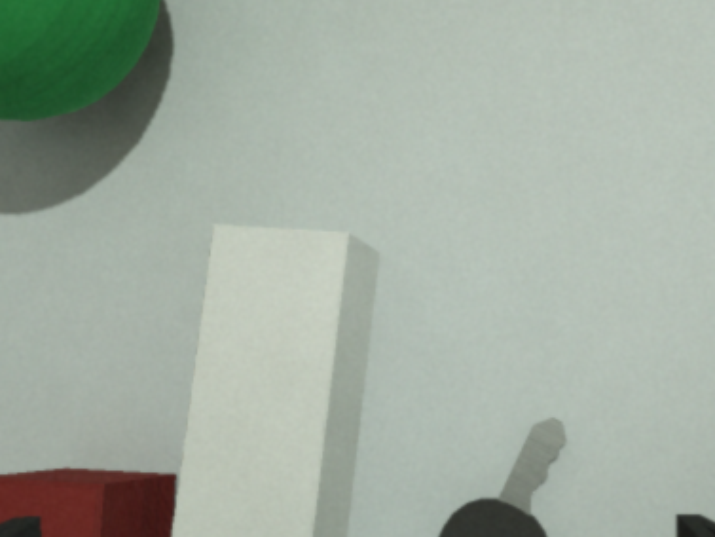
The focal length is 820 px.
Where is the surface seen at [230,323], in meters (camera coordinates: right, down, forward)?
(-0.025, 0.011, 0.164)

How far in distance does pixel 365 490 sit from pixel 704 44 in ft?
0.382

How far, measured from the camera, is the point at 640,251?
0.532 ft

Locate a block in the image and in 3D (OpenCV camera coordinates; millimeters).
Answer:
[272,431], at (-16, 31, 158)

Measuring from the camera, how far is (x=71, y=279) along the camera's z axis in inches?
8.00

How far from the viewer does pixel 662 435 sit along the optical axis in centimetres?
15.5

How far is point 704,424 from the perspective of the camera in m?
0.153

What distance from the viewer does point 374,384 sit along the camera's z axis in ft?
0.574

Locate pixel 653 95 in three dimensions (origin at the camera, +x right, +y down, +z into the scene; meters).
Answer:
(0.061, -0.036, 0.167)

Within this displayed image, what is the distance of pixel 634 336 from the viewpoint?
0.524ft

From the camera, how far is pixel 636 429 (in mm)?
156

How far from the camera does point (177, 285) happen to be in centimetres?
19.4

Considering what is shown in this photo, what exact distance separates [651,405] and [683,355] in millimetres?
12
